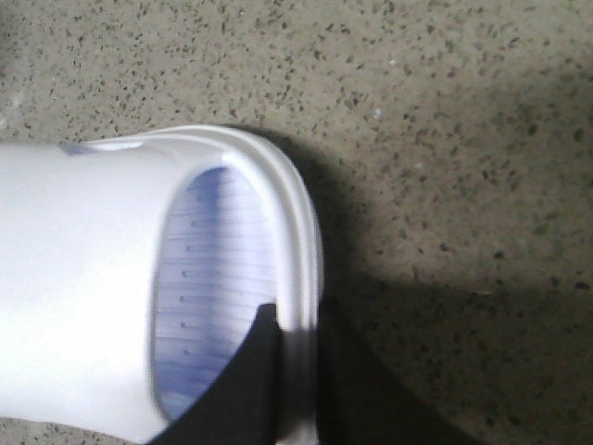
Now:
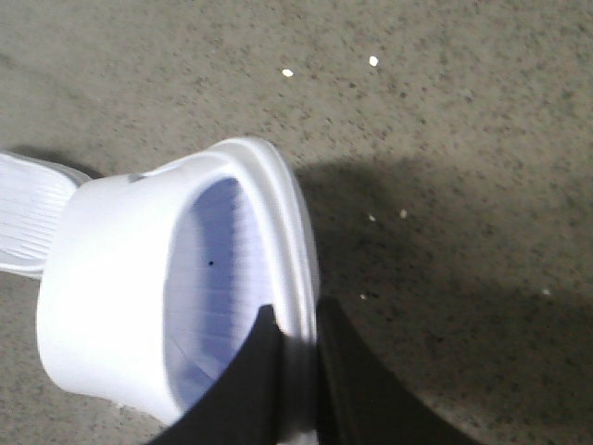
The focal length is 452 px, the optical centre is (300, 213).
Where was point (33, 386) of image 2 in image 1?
out of view
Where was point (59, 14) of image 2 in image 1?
out of view
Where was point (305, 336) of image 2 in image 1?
moved
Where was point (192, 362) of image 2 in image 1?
moved
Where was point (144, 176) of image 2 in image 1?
moved
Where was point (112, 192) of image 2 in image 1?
moved
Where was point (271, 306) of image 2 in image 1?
moved
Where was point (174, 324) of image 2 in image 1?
moved
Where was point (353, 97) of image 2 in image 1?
out of view
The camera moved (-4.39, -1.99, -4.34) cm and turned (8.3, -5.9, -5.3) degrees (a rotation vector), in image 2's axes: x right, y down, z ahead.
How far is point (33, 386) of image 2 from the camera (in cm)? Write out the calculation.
Match in image 1: out of view, so can't triangulate
Depth ≈ 32.6 cm
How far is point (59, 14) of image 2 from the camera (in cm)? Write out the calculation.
Match in image 1: out of view, so can't triangulate
Depth ≈ 49.1 cm
